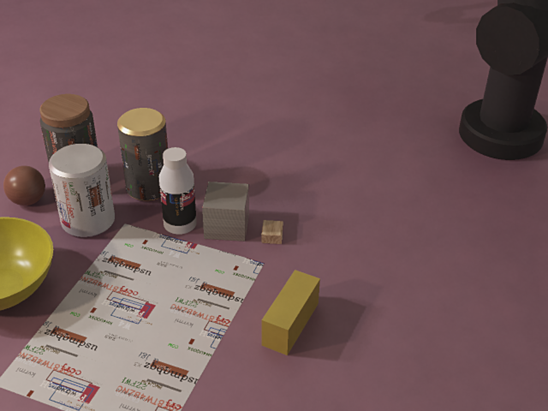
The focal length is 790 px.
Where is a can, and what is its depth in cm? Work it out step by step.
Location: (82, 189)
Opposite edges: (74, 145), (92, 235)
Span in the image = sqrt((92 - 74)**2 + (235 - 145)**2) = 92 px
Physical span ~ 12.5 cm
Distance from the camera = focal length * physical span / span in the image = 790 * 12.5 / 92 = 107.3 cm
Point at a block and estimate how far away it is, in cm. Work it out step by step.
Location: (272, 232)
Opposite edges: (262, 231), (282, 232)
Span in the image = sqrt((282 - 262)**2 + (232 - 231)**2) = 20 px
Physical span ~ 2.8 cm
Distance from the camera = focal length * physical span / span in the image = 790 * 2.8 / 20 = 110.6 cm
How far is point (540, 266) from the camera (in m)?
1.046
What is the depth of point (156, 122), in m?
1.075
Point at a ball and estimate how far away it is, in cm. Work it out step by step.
Location: (24, 185)
Opposite edges: (24, 165), (24, 205)
Span in the image = 205 - 165 = 40 px
Physical span ~ 5.5 cm
Distance from the camera = focal length * physical span / span in the image = 790 * 5.5 / 40 = 108.6 cm
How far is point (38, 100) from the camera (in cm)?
133.8
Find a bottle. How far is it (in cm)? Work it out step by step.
Location: (177, 193)
Opposite edges: (160, 192), (193, 189)
Span in the image = sqrt((193 - 160)**2 + (192 - 189)**2) = 33 px
Physical span ~ 4.4 cm
Distance from the camera = focal length * physical span / span in the image = 790 * 4.4 / 33 = 105.3 cm
